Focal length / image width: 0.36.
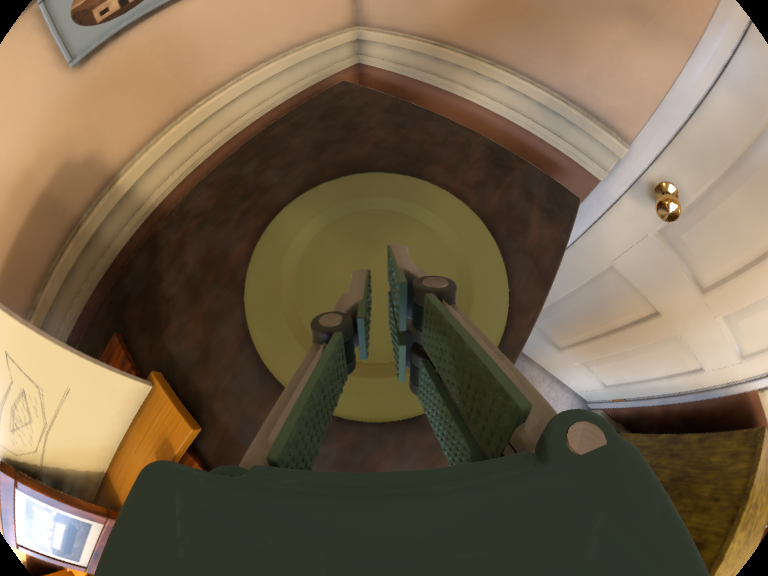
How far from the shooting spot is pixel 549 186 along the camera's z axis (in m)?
0.366

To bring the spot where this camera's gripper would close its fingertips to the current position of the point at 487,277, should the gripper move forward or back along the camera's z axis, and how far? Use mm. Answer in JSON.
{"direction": "forward", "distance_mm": 117}

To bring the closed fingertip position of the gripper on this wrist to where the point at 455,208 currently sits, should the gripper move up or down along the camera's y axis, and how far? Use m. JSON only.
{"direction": "up", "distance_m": 0.107}

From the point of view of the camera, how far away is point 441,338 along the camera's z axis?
97mm

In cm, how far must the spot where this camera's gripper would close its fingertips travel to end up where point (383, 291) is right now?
11.6

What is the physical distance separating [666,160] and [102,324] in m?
0.970

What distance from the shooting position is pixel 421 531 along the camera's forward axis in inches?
1.11

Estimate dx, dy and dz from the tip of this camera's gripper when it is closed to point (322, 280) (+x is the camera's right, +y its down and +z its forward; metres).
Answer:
(-0.065, -0.015, 0.119)

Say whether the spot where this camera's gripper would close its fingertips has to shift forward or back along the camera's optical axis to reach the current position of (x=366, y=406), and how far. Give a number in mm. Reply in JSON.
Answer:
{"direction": "forward", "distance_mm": 67}

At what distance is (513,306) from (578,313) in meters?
0.642

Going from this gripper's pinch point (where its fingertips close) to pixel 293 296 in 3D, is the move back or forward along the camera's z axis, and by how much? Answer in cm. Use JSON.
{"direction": "forward", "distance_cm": 11.1}

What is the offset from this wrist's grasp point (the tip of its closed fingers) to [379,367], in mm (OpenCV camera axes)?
(-2, 70, 85)

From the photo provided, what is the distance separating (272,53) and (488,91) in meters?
0.395

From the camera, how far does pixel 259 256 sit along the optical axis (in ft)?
0.976

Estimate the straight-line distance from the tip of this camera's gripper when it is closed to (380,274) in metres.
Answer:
0.125

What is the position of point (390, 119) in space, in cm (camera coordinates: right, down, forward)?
(1.1, -28.9, 41.0)

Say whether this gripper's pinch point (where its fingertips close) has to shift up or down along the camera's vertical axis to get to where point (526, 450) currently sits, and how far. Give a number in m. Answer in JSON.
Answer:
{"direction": "down", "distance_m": 0.031}

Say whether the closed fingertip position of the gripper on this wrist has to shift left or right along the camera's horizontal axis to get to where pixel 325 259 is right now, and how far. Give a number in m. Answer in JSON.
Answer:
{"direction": "left", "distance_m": 0.064}

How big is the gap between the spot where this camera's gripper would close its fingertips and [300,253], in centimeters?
16.7

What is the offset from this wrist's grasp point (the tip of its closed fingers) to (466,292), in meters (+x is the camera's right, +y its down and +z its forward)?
(0.092, -0.002, 0.113)
